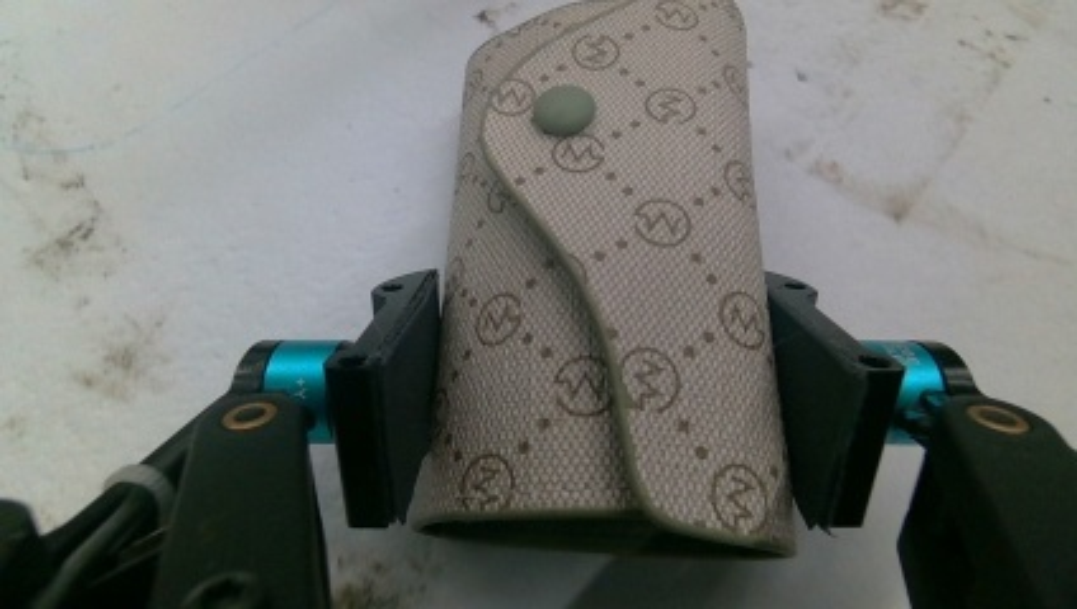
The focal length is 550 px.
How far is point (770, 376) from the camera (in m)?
0.08
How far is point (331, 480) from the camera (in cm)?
9.4
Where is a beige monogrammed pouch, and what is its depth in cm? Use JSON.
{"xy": [608, 450], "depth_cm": 7.3}
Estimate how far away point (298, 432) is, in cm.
6.2
